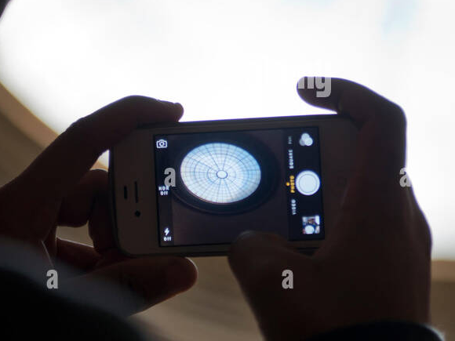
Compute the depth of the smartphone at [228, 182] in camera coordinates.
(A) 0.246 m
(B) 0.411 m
(B)

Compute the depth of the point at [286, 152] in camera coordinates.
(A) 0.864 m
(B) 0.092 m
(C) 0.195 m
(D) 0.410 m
(D)

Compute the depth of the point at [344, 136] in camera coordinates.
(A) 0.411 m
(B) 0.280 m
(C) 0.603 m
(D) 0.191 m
(A)

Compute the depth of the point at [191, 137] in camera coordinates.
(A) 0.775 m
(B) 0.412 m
(B)

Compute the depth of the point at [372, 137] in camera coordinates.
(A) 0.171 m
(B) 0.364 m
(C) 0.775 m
(B)

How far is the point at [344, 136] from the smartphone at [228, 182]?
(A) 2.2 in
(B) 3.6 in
(A)

